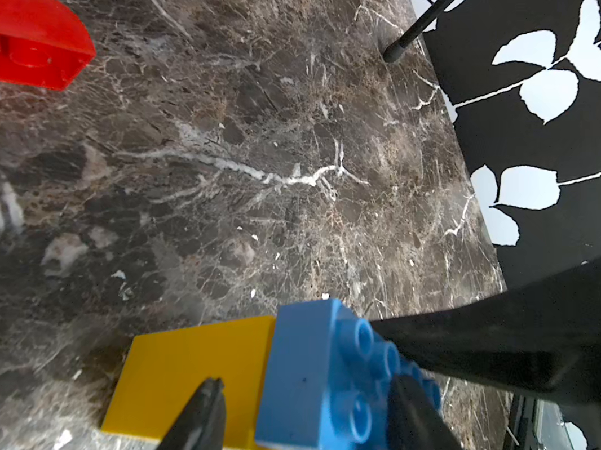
1. Fingertips to the yellow brick at (177, 376), what's the distance? Round it. Reply in plain English.
It measures 5 cm.
